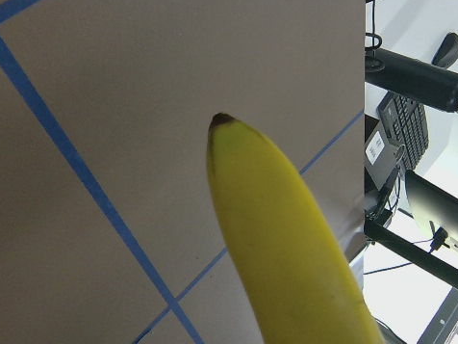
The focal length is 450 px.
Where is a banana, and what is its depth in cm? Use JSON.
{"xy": [302, 290], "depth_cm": 14.0}
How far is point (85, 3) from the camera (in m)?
0.303
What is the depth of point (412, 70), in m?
0.795
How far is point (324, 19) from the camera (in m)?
0.518
